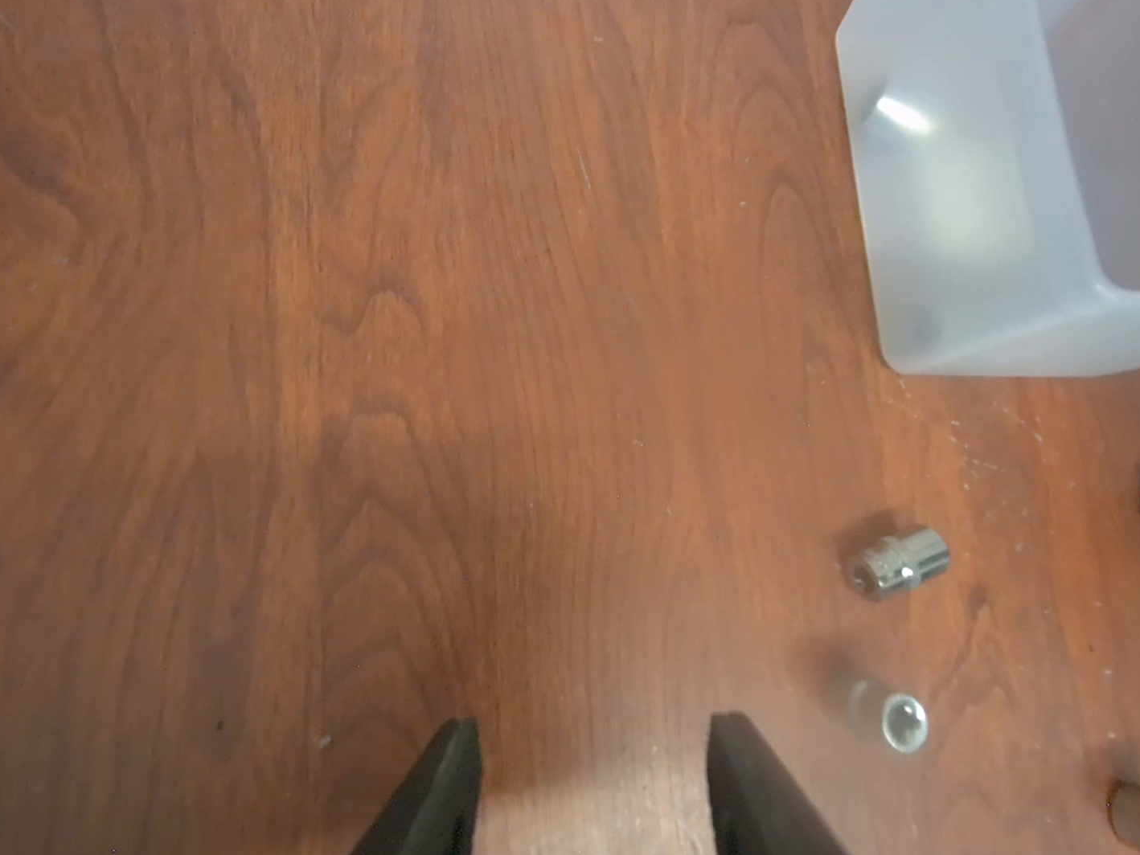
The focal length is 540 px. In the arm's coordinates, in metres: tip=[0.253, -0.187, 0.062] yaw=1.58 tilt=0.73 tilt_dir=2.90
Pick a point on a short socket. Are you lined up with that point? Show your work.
Short socket: pixel (902, 562)
Spot straight below the gripper: (558, 671)
Error right in the picture ≈ 0.099 m
Error up in the picture ≈ 0.026 m
Picture right, in the arm's axes = (cos(yaw), sin(yaw)) = (cos(1.58), sin(1.58)) = (-0.009, 1.000)
Picture up, in the arm's axes = (-sin(yaw), cos(yaw)) = (-1.000, -0.009)
Move = error right * picture right + error up * picture up = 0.099 * (-0.009, 1.000) + 0.026 * (-1.000, -0.009) = (-0.027, 0.099) m
New position = tip + move = (0.253, -0.187) + (-0.027, 0.099) = (0.226, -0.088) m
Distance to move = sqrt((-0.027)^2 + 0.099^2) = 0.103 m
Lined up (within 0.02 m)? 0.103 >= 0.02, so no
